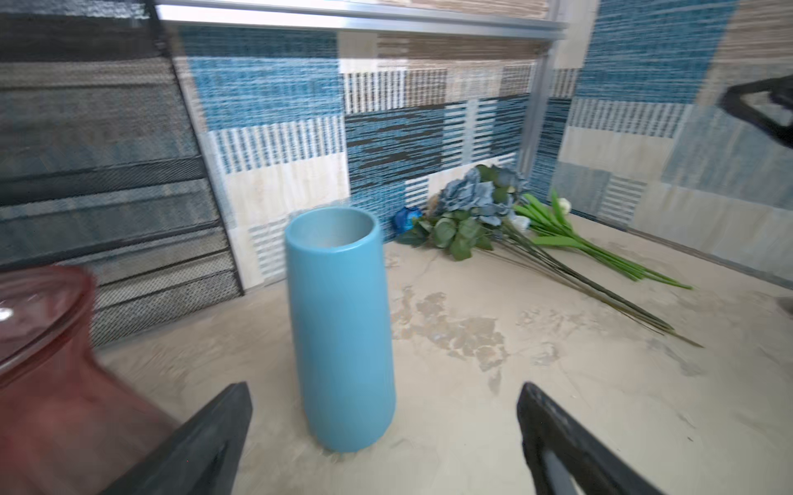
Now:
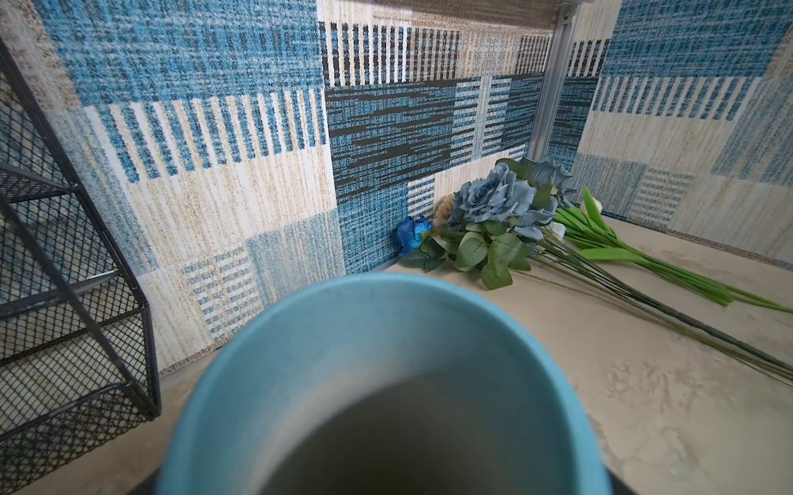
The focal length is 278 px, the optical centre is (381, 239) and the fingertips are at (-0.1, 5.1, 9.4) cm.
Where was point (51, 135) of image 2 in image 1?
[199, 148]
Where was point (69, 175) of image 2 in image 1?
[204, 168]
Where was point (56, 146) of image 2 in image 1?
[201, 154]
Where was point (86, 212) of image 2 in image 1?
[208, 189]
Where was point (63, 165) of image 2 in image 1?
[202, 163]
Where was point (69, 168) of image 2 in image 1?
[205, 165]
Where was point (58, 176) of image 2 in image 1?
[199, 169]
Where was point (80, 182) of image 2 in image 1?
[207, 172]
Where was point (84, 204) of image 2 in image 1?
[208, 185]
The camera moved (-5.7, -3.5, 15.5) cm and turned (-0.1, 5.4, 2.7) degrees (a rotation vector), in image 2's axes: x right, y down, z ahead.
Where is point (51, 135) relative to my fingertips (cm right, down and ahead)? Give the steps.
In image 1: (199, 148)
Lens distortion: small
Corrected for the turn = (199, 148) rotated by (0.1, -5.4, -2.7) degrees = (154, 151)
Shift in x = 154 − 51 = 103 px
Pixels from centre = 154 − 381 = -227 px
Depth = (focal length × move right − pixels from centre × move ahead) / shift = (278 × (-5.7) − (-227) × 15.5) / 103 = (-1584.6 − (-3518.5)) / 103 = 1933.9 / 103 = 18.8 cm
Right of the camera ≈ -22.4 cm
Down from the camera ≈ -6.6 cm
From the fingertips = (right, down, depth) − fingertips = (-22.4, -6.6, 18.8) − (-0.1, 5.1, 9.4) = (-22.3, -11.7, 9.4) cm
Would the fingertips close on that exact spot? no
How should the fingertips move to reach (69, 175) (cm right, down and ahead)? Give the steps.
In image 1: (204, 168)
Lens distortion: small
Corrected for the turn = (204, 168) rotated by (0.1, -5.4, -2.7) degrees = (161, 172)
Shift in x = 161 − 69 = 92 px
Pixels from centre = 161 − 381 = -220 px
Depth = (focal length × move right − pixels from centre × move ahead) / shift = (278 × (-5.7) − (-220) × 15.5) / 92 = (-1584.6 − (-3410)) / 92 = 1825.4 / 92 = 19.8 cm
Right of the camera ≈ -22.3 cm
Down from the camera ≈ -4.3 cm
From the fingertips = (right, down, depth) − fingertips = (-22.3, -4.3, 19.8) − (-0.1, 5.1, 9.4) = (-22.2, -9.4, 10.4) cm
Would the fingertips close on that exact spot? no
